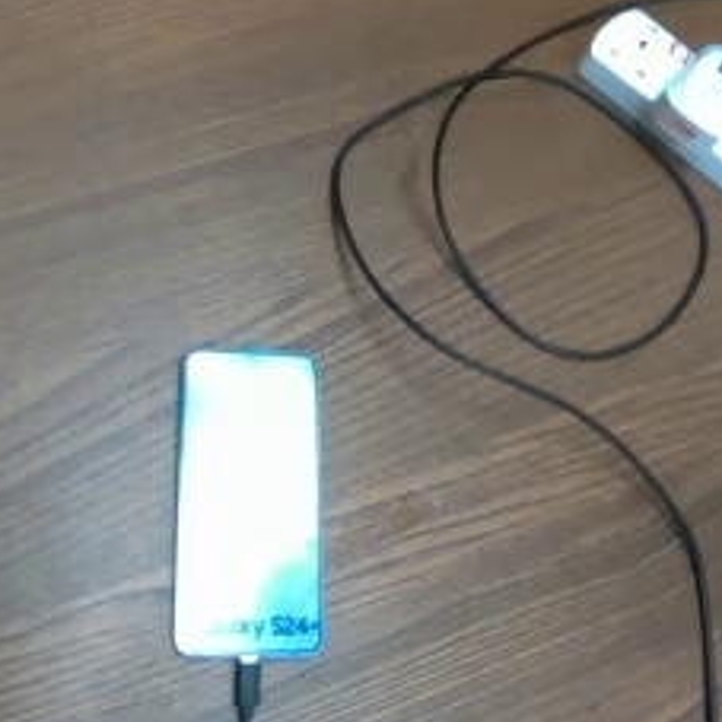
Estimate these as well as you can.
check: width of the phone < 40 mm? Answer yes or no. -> No
